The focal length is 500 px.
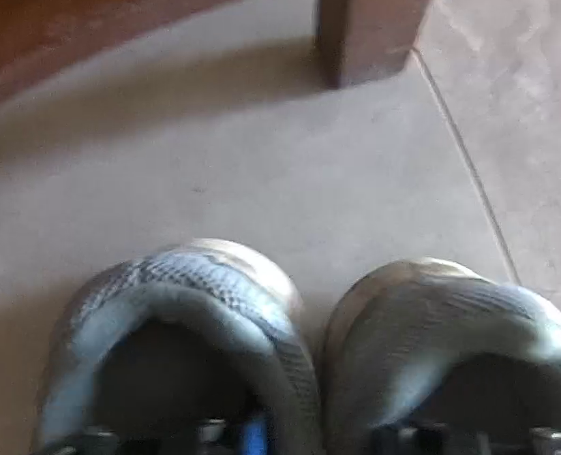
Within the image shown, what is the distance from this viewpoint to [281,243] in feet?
0.72

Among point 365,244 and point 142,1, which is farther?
point 365,244

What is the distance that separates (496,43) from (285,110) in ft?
0.40

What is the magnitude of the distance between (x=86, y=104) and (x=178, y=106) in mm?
50

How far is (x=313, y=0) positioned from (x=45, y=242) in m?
0.18

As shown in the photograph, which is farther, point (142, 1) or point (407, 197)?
point (407, 197)

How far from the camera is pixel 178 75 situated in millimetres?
239

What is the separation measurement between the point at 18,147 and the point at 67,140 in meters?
0.03

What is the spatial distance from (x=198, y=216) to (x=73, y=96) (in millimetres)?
96

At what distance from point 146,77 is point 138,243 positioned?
8.4cm

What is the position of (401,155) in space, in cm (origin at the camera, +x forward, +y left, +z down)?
(23.1, -5.6, -3.4)

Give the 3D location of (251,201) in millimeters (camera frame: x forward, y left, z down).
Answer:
(225, 13, -12)

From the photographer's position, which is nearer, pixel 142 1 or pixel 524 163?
pixel 142 1

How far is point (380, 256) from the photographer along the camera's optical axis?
22.0cm

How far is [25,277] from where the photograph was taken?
0.725 feet

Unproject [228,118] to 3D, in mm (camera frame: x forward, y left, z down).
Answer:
(234, 25, -51)

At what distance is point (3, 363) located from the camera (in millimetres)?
211

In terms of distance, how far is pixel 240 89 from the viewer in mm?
237

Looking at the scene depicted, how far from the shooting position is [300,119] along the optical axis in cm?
23.4

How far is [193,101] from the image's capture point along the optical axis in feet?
0.78

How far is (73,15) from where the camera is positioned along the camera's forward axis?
0.448 ft
